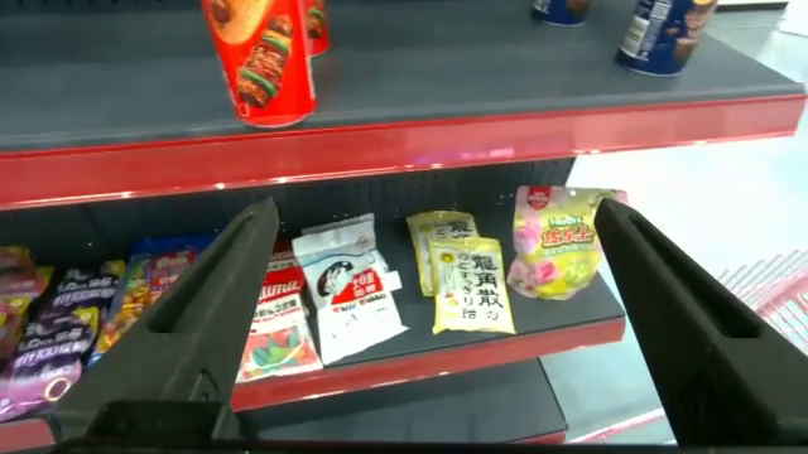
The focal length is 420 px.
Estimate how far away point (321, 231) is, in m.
0.791
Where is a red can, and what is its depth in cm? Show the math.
Position in the image: (256, 25)
Endpoints: (223, 66), (309, 54)
Apparent span = √((309 - 223)² + (66 - 54)²) = 87 px
Physical span ≈ 6.0 cm
Depth = focal length × physical span / apparent span = 420 × 6.0 / 87 = 29.0 cm
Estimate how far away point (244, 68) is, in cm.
28.7
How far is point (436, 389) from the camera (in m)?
1.022
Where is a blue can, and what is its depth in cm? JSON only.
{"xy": [669, 20], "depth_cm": 38.8}
